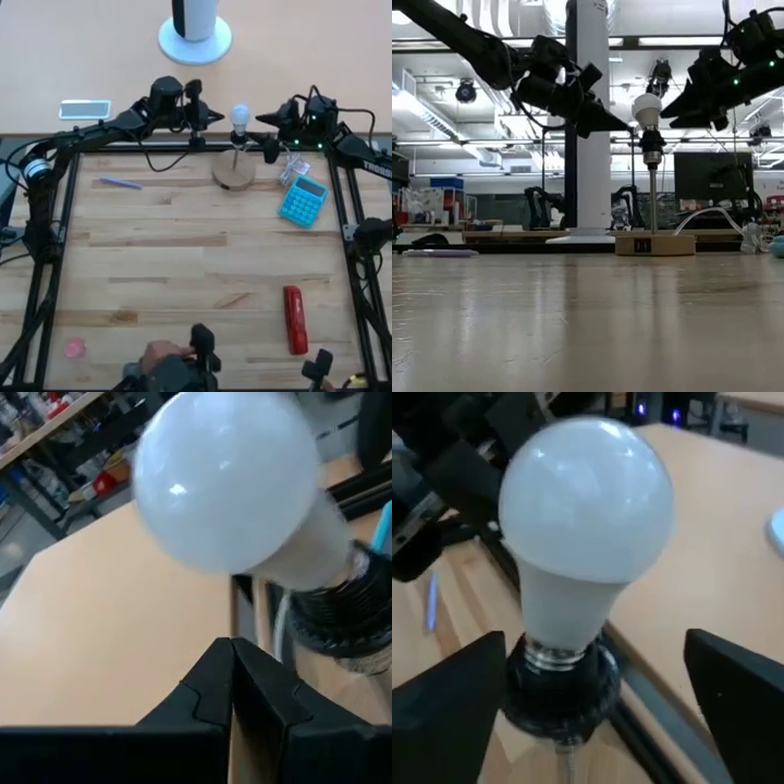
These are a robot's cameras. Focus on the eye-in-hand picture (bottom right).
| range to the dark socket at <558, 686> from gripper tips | 6.7 cm. |
